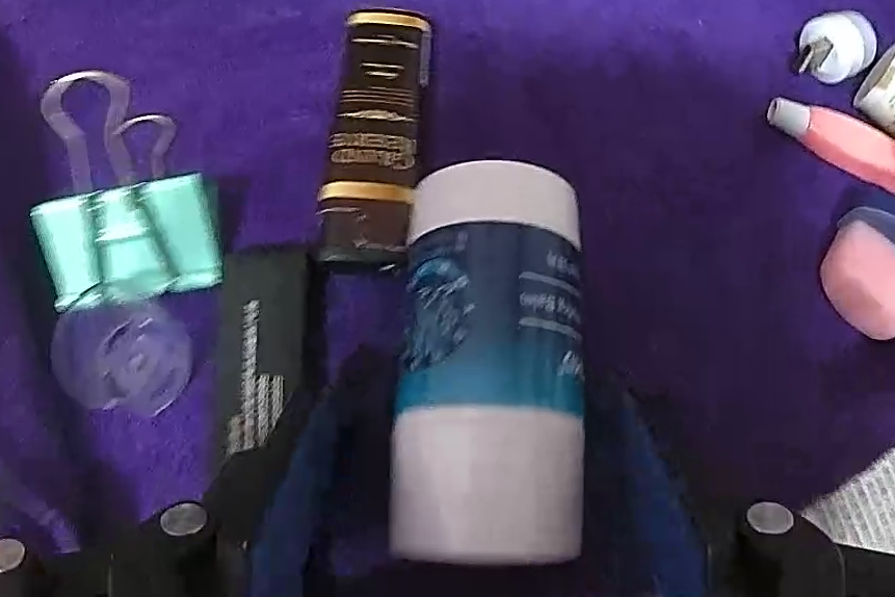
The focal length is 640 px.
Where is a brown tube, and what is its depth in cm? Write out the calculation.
Location: (377, 135)
Edges: (329, 132), (421, 147)
Size in the image = √((421 - 329)² + (147 - 132)²) = 93 px
Real size ≈ 2.3 cm
Depth = focal length · real size / size in the image = 640 · 2.3 / 93 = 15.8 cm
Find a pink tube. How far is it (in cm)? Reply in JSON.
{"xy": [871, 156], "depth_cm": 17.5}
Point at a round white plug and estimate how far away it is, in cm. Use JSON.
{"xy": [835, 47], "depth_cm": 18.5}
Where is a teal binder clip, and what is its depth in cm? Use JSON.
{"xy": [128, 234], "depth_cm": 12.8}
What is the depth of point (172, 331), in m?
0.134
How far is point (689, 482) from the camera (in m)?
0.085
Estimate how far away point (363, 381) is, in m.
0.136
